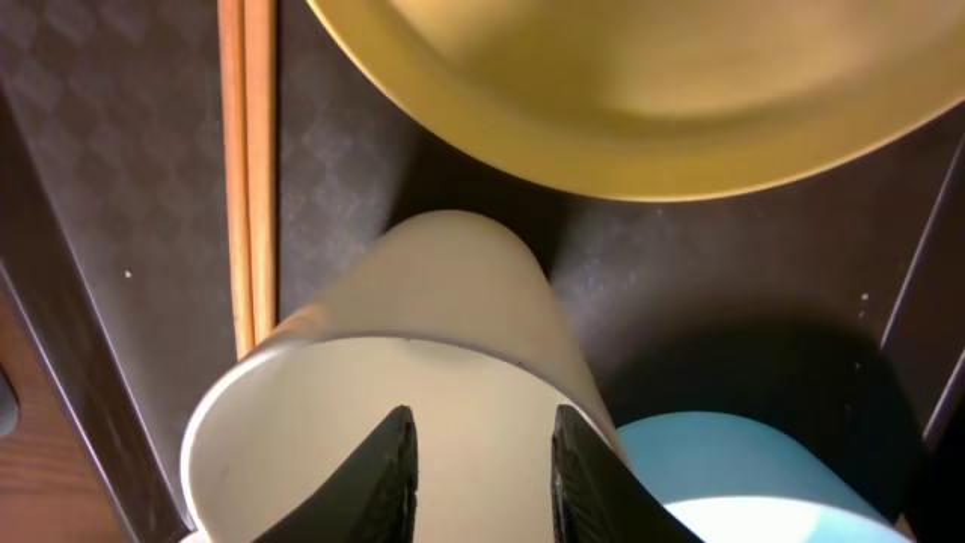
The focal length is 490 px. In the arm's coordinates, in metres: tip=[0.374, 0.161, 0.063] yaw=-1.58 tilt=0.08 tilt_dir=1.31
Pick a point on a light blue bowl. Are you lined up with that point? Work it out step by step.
Light blue bowl: at (732, 475)
Going straight down, the gripper lands at: (496, 291)
Error right in the picture ≈ 0.070 m
Error up in the picture ≈ -0.040 m
Picture right, in the arm's axes = (cos(yaw), sin(yaw)) = (cos(-1.58), sin(-1.58)) = (-0.009, -1.000)
Picture up, in the arm's axes = (-sin(yaw), cos(yaw)) = (1.000, -0.009)
Move = error right × picture right + error up × picture up = 0.070 × (-0.009, -1.000) + (-0.040) × (1.000, -0.009) = (-0.041, -0.070) m
Goal = tip + move = (0.374, 0.161) + (-0.041, -0.070) = (0.333, 0.091) m
Distance to move = √((-0.041)² + (-0.070)²) = 0.081 m
Lined up (within 0.02 m)? 0.081 ≥ 0.02, so no
